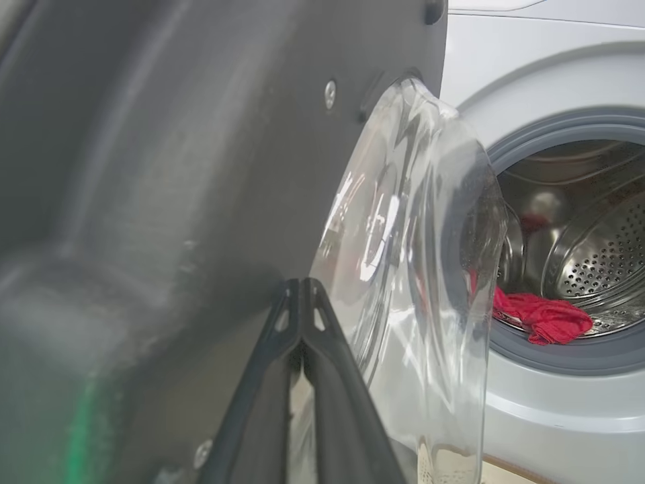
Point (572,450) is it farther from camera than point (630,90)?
Yes

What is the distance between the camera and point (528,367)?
The camera is 48.0 centimetres from point (528,367).

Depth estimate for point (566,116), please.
37.0 centimetres or so.

